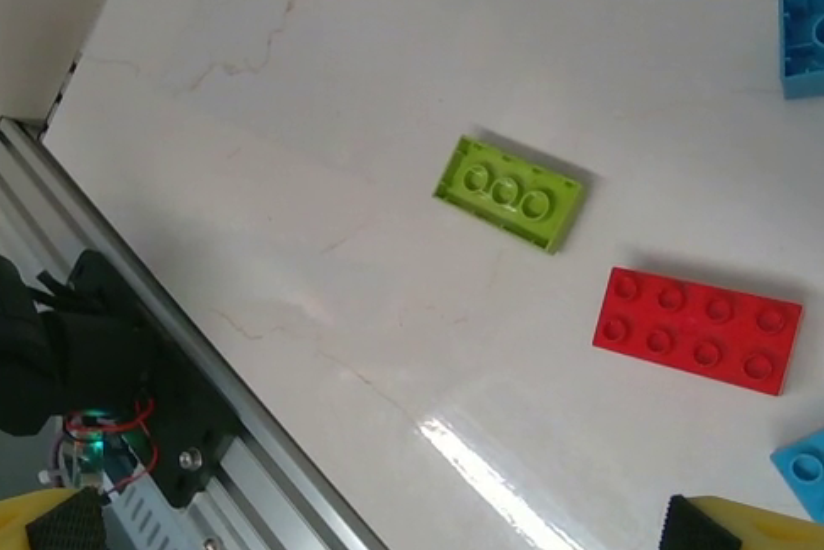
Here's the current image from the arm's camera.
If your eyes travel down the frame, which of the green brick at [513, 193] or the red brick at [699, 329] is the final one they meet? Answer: the red brick
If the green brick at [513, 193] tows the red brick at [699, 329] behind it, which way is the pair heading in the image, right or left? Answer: left
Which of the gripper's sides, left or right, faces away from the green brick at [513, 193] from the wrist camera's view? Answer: left
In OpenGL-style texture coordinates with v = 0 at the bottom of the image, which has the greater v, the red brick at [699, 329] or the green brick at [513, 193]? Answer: the green brick
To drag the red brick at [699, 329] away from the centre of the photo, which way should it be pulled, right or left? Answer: right
